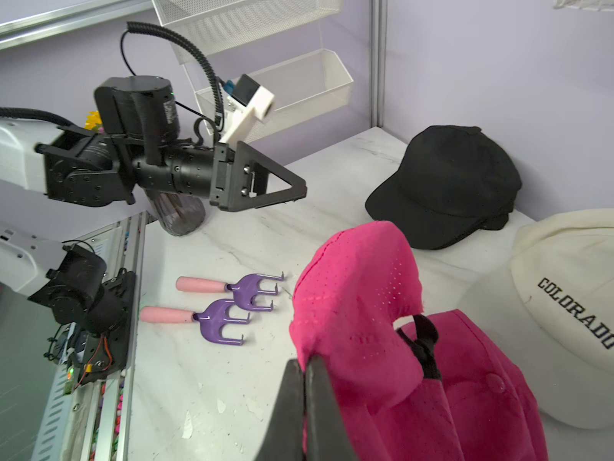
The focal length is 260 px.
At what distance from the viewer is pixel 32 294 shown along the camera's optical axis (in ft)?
1.19

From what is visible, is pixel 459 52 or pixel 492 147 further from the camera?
pixel 459 52

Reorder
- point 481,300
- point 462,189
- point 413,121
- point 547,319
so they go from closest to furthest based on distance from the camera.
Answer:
point 547,319
point 481,300
point 462,189
point 413,121

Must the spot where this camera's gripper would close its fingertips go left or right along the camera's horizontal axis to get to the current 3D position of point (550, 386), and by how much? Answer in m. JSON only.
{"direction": "right", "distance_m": 0.277}

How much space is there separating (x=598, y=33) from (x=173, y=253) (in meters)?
0.77

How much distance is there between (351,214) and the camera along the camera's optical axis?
55.4 centimetres

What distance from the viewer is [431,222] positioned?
1.473 ft

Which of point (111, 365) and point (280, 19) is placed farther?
point (280, 19)

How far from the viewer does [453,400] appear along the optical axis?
0.856ft

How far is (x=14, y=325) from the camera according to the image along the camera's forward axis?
513 millimetres

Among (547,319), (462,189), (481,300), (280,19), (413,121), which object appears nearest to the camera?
(547,319)

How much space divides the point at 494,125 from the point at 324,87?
0.39 metres

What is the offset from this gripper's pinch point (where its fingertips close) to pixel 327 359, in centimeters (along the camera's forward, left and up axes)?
(-1.2, -0.8, 1.0)

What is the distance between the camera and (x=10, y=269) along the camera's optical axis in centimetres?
33.9

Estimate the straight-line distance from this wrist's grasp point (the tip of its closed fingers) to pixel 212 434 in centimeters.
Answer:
33.1

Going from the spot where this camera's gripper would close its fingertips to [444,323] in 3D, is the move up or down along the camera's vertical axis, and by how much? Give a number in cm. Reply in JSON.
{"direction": "down", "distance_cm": 5.2}

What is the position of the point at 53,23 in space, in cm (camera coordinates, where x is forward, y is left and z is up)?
(43.8, 44.6, 33.9)

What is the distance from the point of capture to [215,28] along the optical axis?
447mm

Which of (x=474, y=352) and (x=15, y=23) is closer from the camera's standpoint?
(x=474, y=352)

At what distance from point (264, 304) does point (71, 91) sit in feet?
1.81

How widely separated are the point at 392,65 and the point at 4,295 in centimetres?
107.3

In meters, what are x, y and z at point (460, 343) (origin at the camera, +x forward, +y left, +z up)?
(0.285, -0.166, -0.114)

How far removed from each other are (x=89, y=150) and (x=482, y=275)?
55.4 cm

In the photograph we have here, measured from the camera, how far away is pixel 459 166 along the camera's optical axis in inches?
16.16

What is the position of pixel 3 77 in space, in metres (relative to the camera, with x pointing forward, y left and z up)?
(0.452, 0.552, 0.258)

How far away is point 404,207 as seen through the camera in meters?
0.48

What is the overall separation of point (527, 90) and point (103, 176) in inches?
24.42
